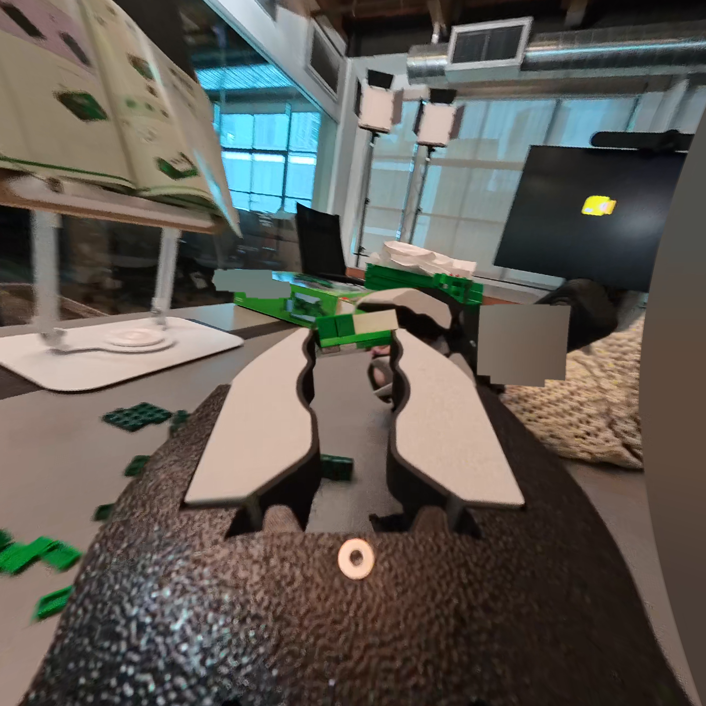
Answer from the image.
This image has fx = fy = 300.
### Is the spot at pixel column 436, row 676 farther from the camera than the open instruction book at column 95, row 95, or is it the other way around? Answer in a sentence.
That's the open instruction book at column 95, row 95.

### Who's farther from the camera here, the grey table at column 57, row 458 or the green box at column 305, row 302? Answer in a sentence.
The green box is further.

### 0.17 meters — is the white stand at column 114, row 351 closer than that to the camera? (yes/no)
no

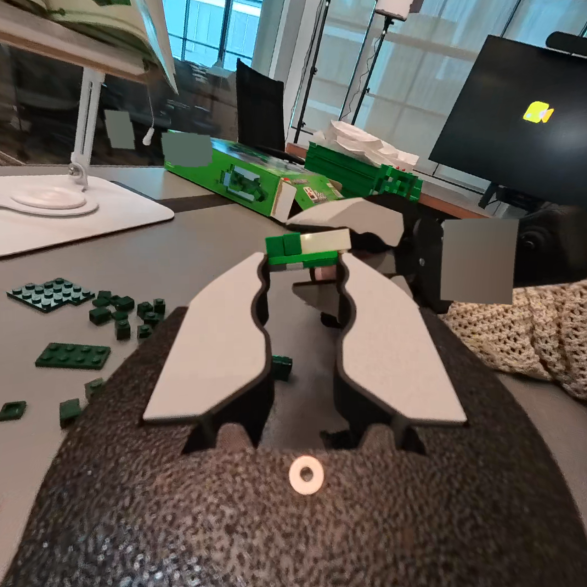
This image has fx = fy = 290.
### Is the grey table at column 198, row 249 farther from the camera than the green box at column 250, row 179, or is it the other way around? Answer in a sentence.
That's the green box.

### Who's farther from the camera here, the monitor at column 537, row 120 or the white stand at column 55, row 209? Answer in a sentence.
The monitor is further.

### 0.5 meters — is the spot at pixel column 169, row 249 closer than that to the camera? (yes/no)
yes

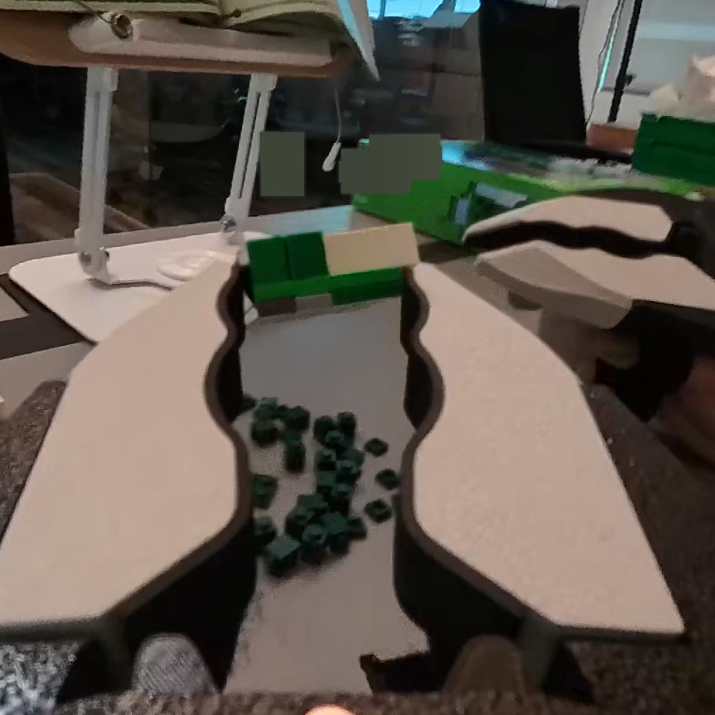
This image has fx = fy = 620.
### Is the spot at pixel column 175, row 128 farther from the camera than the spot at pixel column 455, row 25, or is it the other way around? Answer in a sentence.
That's the spot at pixel column 455, row 25.

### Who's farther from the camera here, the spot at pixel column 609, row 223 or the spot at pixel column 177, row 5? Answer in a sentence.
The spot at pixel column 177, row 5 is further.

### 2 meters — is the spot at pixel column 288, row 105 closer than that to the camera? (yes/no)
no

